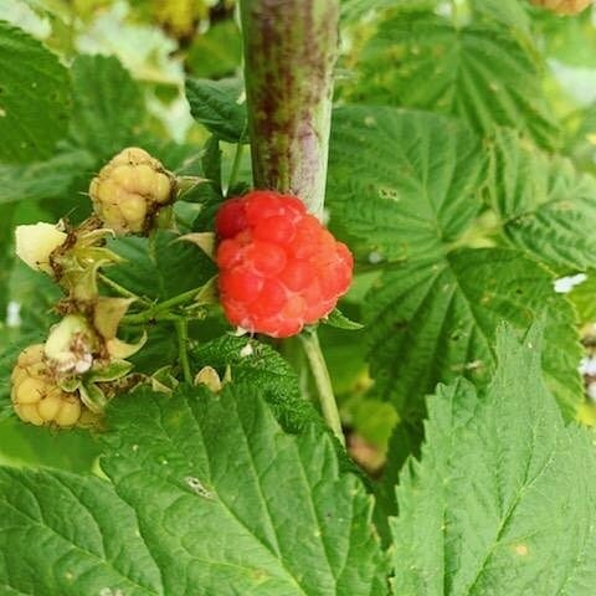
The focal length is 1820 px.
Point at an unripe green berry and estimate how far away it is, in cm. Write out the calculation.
Position in the image: (132, 191)
Edges: (104, 224), (158, 160)
Size in pixels = √((158 − 104)² + (224 − 160)²) = 84 px
True size ≈ 1.1 cm
Distance from the camera = focal length × true size / size in pixels = 1820 × 1.1 / 84 = 23.8 cm
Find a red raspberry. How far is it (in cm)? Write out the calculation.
Position in the image: (277, 263)
Edges: (240, 198), (311, 322)
Size in pixels = √((311 − 240)² + (322 − 198)²) = 143 px
True size ≈ 1.8 cm
Distance from the camera = focal length × true size / size in pixels = 1820 × 1.8 / 143 = 22.9 cm
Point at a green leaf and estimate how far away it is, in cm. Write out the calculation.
Position in the image: (465, 325)
Edges: (365, 330), (574, 318)
Size in pixels = √((574 − 365)² + (330 − 318)²) = 209 px
True size ≈ 3.6 cm
Distance from the camera = focal length × true size / size in pixels = 1820 × 3.6 / 209 = 31.3 cm
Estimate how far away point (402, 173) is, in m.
0.317
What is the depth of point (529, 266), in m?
0.311
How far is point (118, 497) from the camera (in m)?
0.242
